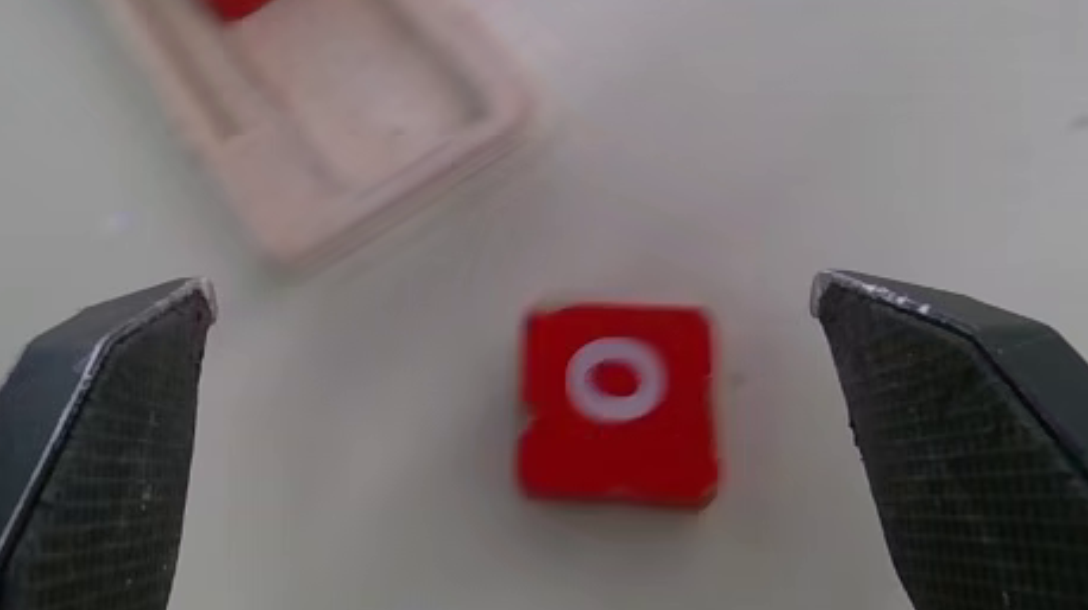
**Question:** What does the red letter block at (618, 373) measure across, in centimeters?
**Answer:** Around 2.8 centimeters

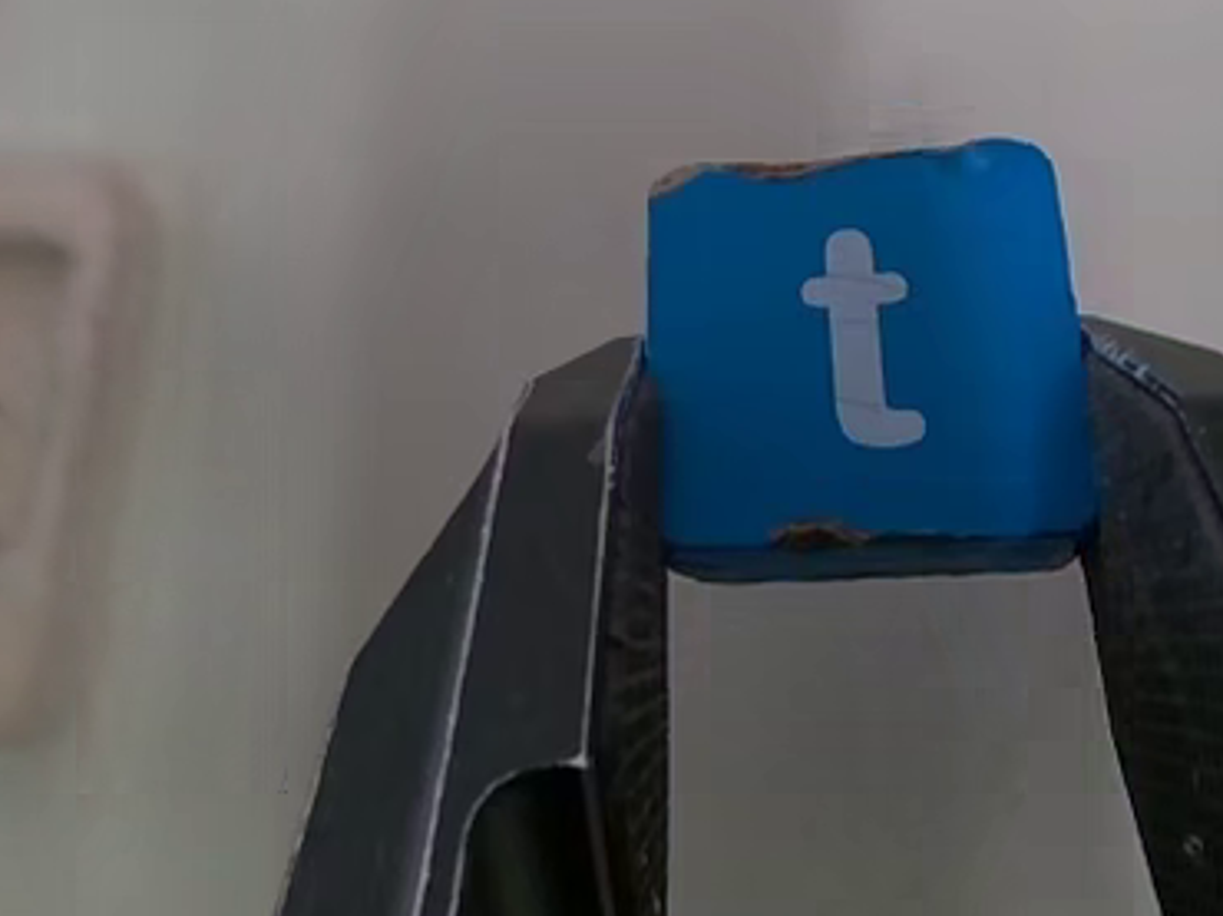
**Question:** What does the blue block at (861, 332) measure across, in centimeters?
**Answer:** Around 3.0 centimeters

